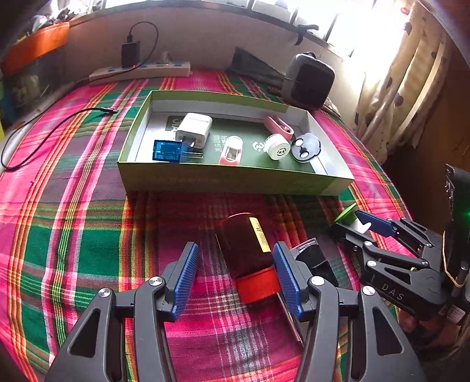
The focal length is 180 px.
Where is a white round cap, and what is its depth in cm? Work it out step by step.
Location: (276, 146)
Opposite edges: (267, 154), (286, 140)
Apparent size = sqrt((286 - 267)^2 + (154 - 140)^2) = 24 px
Actual size: about 2.7 cm
Depth = focal length * actual size / apparent size = 180 * 2.7 / 24 = 20.3 cm
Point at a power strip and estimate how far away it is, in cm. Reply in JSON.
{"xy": [141, 70], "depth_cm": 29.4}
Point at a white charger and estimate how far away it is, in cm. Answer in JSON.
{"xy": [195, 129], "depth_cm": 17.8}
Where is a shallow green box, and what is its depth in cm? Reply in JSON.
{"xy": [235, 179], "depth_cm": 15.0}
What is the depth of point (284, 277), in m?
0.089
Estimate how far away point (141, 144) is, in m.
0.174
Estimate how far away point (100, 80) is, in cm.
26.5
